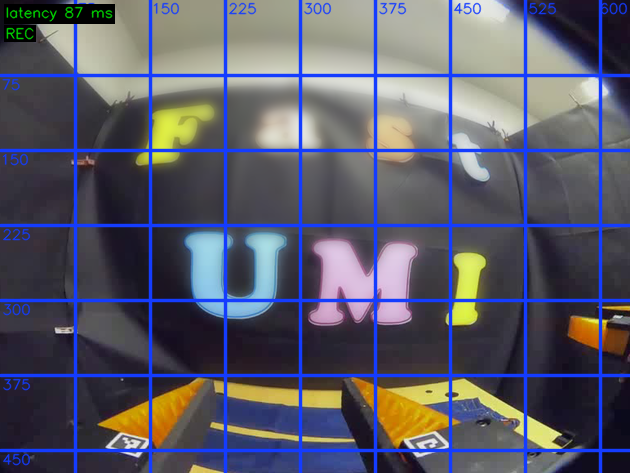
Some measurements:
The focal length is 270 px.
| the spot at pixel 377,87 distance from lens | 956 mm |
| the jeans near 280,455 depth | 406 mm |
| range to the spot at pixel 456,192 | 905 mm |
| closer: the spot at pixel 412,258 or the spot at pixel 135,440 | the spot at pixel 135,440 |
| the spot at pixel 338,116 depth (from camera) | 899 mm |
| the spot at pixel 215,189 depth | 821 mm |
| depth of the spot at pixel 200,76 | 916 mm |
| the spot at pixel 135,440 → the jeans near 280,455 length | 622 mm |
